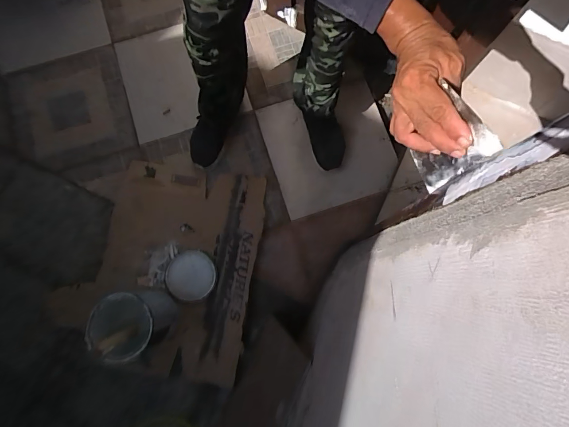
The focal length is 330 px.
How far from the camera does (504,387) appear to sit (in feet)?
0.499

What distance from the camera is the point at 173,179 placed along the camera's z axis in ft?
3.763

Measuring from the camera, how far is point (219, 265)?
107.7 cm

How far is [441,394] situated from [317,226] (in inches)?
35.26

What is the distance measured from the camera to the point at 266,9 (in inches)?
48.72

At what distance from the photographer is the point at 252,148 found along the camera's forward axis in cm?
115.3

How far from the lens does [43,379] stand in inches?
38.84

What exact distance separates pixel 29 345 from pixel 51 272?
22.2cm

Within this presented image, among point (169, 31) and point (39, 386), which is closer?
point (39, 386)

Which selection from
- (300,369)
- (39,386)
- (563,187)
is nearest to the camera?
(563,187)

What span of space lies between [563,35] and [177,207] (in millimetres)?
1193

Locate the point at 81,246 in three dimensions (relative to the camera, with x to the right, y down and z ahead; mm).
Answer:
(-702, 114, 1152)

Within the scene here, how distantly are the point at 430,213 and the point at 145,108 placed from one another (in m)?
1.146

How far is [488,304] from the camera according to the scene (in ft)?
0.630

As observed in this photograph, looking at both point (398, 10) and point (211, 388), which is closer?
point (398, 10)

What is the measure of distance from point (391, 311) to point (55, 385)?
3.684 ft

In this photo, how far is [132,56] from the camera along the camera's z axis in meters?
1.278

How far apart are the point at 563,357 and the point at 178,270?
103.0cm

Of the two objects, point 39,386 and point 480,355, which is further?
point 39,386

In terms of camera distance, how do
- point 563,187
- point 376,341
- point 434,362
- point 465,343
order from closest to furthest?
point 563,187 < point 465,343 < point 434,362 < point 376,341

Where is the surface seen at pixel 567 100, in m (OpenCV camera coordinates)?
(0.878, -0.350, 1.036)

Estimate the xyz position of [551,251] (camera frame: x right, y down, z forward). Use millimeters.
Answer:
(129, 18, 161)

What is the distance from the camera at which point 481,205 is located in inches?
10.41
